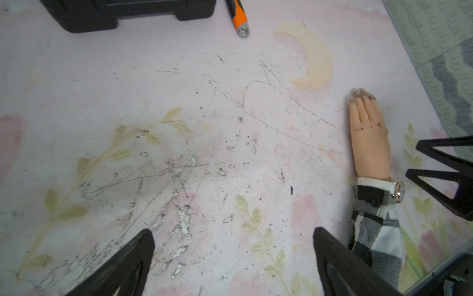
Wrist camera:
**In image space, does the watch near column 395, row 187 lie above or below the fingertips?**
above

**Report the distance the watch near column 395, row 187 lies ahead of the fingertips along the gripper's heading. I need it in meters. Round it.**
0.15 meters

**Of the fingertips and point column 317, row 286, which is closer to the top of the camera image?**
the fingertips

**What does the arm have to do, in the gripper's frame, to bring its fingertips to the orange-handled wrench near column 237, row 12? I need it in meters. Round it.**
0.01 meters right, then 0.15 meters up, then 0.32 meters forward

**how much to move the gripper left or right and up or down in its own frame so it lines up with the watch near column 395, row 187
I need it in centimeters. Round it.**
27 centimeters right, then 9 centimeters down

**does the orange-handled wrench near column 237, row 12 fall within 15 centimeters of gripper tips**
no

